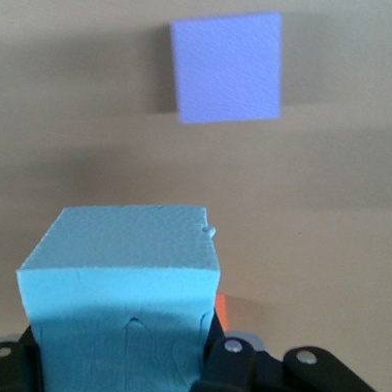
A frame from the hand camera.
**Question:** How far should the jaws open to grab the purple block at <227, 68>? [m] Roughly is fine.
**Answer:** 0.06 metres

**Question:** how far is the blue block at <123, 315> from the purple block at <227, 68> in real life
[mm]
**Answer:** 151 millimetres

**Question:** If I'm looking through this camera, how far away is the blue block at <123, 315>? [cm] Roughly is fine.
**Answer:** 11 centimetres

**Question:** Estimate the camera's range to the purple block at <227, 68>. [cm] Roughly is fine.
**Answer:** 22 centimetres

